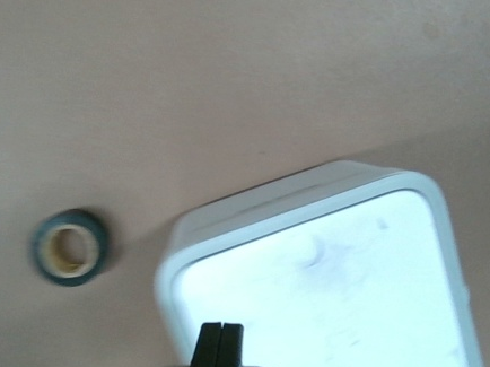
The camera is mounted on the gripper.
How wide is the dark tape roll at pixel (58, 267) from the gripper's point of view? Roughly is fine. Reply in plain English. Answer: I'd put it at 51 mm.
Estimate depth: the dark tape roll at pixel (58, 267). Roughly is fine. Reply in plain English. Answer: The dark tape roll at pixel (58, 267) sits about 306 mm away.
